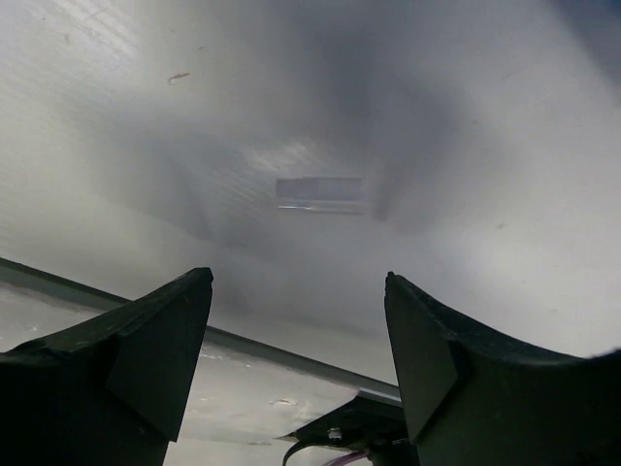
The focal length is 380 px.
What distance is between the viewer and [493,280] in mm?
202

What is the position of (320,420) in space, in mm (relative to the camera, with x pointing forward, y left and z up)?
(299, -8, -145)

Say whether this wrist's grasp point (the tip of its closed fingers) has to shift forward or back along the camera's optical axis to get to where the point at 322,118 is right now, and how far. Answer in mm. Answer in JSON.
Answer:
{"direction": "back", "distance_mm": 22}

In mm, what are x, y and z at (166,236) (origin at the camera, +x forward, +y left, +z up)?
(155, 59, 0)

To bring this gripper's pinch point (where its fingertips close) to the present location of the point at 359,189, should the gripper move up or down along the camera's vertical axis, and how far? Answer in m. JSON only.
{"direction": "up", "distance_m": 0.035}

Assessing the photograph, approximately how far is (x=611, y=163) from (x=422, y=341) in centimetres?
12.6

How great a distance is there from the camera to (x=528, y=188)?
15.9 cm

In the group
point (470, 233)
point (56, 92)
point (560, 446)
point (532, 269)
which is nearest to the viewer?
point (560, 446)

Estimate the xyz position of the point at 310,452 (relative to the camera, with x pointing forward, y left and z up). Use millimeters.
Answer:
(380, 1, -217)

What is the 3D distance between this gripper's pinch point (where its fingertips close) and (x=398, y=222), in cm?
5.2

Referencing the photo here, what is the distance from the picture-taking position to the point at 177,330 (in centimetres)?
11.3

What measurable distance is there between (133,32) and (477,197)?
0.14 metres

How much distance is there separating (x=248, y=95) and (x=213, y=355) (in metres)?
0.15

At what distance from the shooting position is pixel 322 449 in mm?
380

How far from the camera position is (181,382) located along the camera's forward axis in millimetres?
118

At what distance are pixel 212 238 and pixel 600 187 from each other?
168 mm

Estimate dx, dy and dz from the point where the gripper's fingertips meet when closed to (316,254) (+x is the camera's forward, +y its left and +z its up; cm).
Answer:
(2.4, -0.9, 0.8)

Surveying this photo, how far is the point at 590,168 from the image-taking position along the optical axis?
15.5 centimetres

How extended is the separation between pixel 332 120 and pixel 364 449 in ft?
1.11

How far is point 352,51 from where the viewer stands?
113 mm

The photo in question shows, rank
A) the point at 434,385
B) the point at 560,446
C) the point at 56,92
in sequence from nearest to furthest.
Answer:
the point at 560,446 → the point at 434,385 → the point at 56,92

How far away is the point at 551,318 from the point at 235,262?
20.2cm

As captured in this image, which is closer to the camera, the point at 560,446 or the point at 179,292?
the point at 560,446

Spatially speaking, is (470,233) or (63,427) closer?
(63,427)

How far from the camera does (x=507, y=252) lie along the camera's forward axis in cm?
18.7

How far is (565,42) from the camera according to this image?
118 millimetres

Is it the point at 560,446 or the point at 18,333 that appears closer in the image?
the point at 560,446
